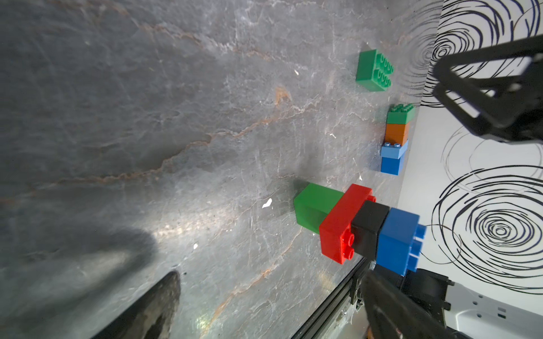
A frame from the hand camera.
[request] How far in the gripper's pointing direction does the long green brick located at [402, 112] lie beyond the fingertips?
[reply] Approximately 0.285 meters.
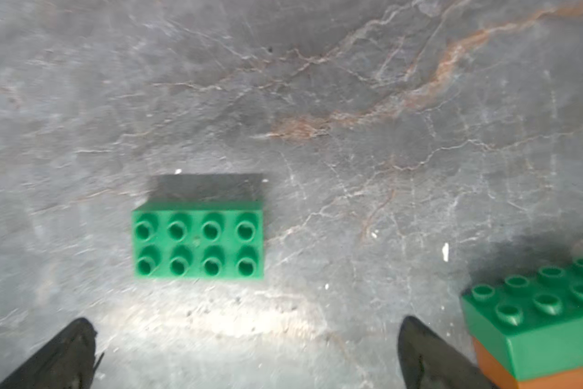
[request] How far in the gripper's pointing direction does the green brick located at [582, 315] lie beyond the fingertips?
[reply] Approximately 0.025 meters.
